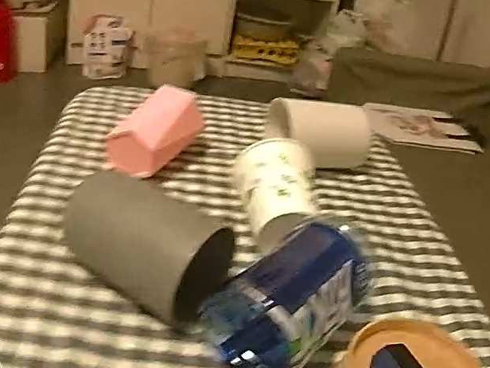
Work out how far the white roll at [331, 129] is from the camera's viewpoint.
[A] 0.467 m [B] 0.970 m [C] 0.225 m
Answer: [A] 0.467 m
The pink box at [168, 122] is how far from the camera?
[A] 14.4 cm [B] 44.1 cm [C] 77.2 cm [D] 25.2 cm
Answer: [B] 44.1 cm
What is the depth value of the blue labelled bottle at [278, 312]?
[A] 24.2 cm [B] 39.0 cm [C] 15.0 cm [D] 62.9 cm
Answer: [A] 24.2 cm
